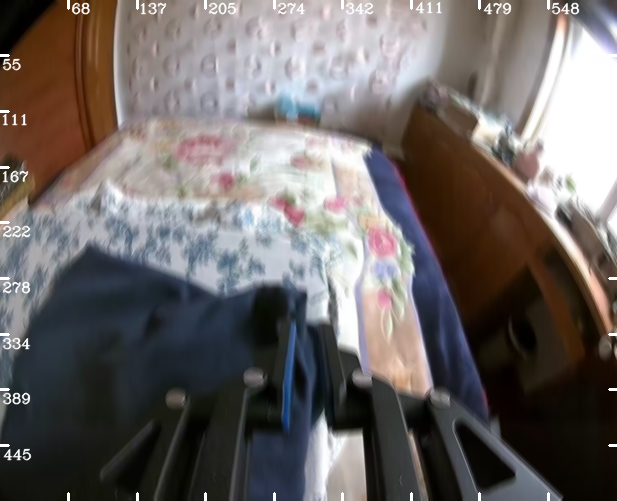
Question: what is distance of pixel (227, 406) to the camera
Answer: about 5.9 centimetres

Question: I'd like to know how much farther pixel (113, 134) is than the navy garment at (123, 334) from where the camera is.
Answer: about 77.2 centimetres

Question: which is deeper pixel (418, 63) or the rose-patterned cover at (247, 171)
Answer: pixel (418, 63)

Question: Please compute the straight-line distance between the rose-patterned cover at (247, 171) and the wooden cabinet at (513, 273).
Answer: about 111.7 centimetres

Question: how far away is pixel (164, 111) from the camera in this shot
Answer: about 155.4 centimetres

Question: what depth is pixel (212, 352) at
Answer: about 14.1 centimetres

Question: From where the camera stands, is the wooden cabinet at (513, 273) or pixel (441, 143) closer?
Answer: the wooden cabinet at (513, 273)

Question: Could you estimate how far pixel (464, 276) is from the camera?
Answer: about 106.6 centimetres

